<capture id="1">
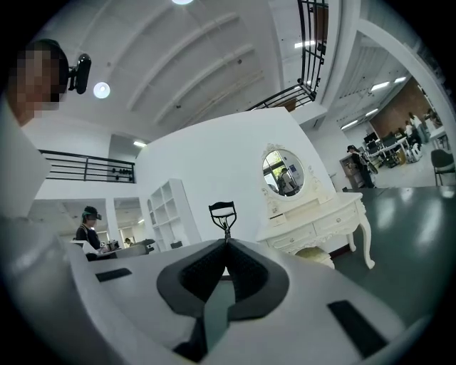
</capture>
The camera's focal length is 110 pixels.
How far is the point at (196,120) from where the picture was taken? 4.95 m.
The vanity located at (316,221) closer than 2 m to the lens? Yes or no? Yes.
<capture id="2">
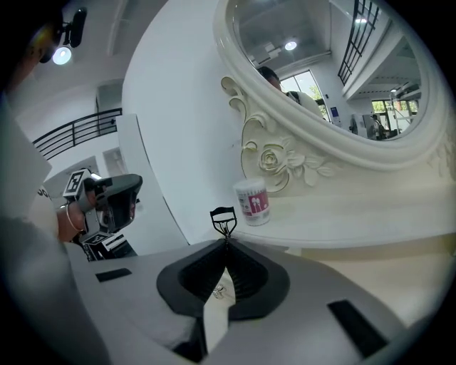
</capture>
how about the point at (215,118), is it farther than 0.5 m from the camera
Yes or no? No.
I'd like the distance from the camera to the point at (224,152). 0.36 m.
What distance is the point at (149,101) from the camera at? 0.59 m.
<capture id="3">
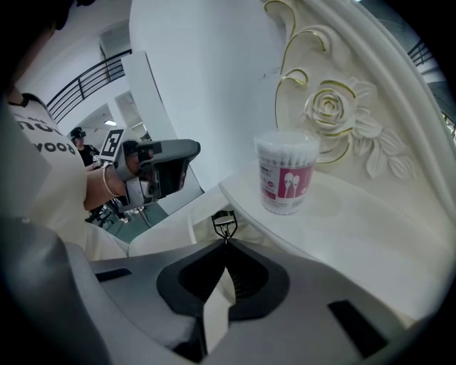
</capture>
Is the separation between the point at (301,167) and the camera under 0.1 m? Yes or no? Yes.
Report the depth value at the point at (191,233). 0.14 m.
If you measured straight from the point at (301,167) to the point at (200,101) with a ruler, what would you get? 0.46 m.
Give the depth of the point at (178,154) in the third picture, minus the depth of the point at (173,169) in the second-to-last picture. -0.50 m.
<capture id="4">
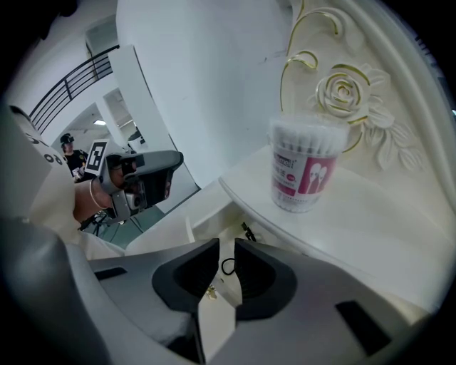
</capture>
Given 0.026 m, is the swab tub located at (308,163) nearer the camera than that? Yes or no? No.
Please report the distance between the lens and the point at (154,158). 0.16 m.
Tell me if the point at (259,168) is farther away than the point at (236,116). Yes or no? No.
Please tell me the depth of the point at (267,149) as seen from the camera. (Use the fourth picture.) 0.20 m.
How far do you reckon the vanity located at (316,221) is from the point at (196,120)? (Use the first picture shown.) 6.05 m.
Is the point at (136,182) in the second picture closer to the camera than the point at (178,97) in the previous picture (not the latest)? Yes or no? Yes.
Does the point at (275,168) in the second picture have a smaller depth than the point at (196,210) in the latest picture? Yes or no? Yes.
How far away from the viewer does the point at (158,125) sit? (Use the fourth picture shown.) 0.88 m.
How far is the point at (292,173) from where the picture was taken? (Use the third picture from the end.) 0.21 m.
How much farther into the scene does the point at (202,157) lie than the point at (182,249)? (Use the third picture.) 0.63 m.
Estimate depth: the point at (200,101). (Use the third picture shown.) 0.36 m.
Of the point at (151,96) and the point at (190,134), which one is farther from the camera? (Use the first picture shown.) The point at (151,96).
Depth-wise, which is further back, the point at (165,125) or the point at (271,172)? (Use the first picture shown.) The point at (165,125).
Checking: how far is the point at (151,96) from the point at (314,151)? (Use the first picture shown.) 5.78 m.
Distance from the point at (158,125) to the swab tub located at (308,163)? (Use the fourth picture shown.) 1.27 m.
